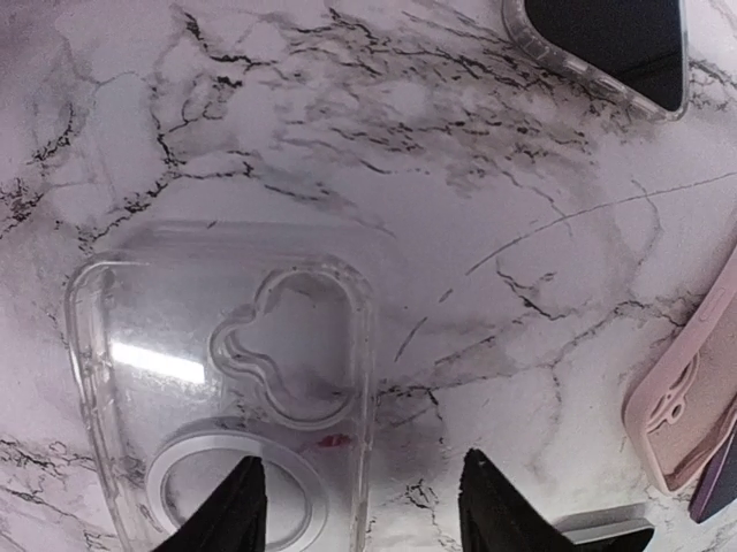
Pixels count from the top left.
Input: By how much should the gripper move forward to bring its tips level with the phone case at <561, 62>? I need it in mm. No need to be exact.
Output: Around 48 mm forward.
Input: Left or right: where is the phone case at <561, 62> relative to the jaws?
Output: That's right.
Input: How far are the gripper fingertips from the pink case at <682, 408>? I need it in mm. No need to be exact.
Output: 136 mm.
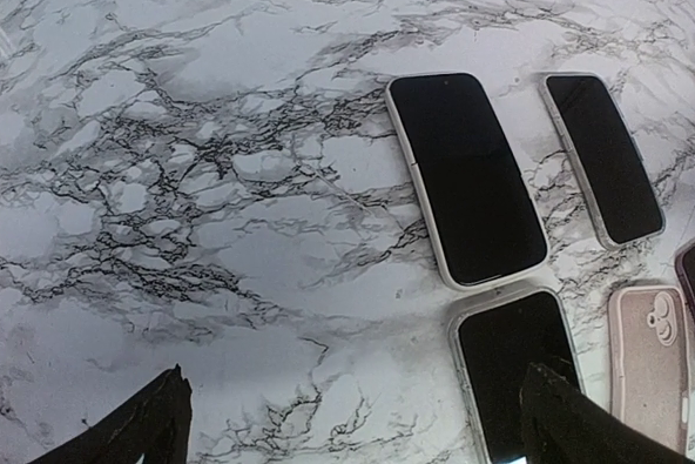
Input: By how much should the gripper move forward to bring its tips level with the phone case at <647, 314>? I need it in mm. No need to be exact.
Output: Around 106 mm forward.
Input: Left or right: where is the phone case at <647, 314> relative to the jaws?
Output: That's right.
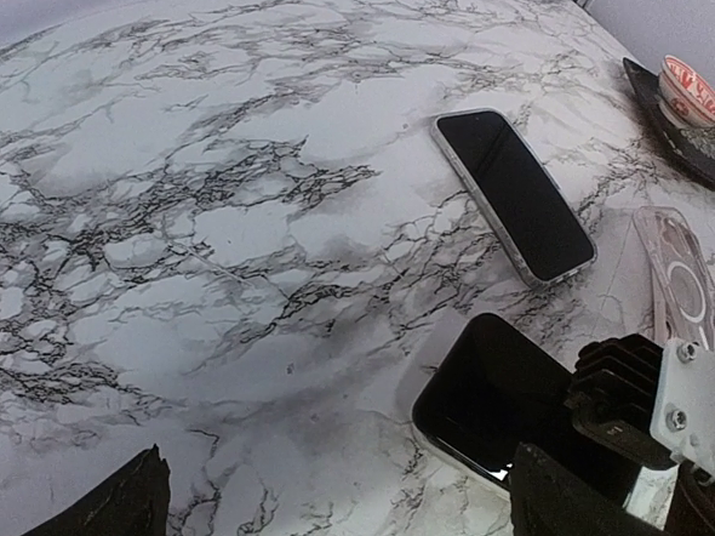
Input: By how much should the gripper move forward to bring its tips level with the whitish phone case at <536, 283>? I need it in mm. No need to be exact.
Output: Around 151 mm forward.
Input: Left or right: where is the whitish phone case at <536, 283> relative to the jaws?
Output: That's right.
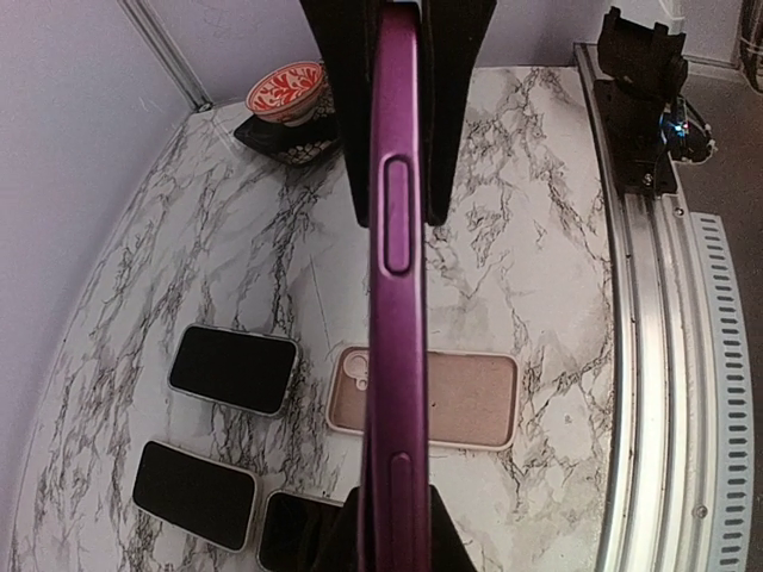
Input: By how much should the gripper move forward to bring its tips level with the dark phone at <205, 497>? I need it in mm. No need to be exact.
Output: Around 138 mm forward.
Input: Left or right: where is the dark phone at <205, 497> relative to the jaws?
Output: That's left.
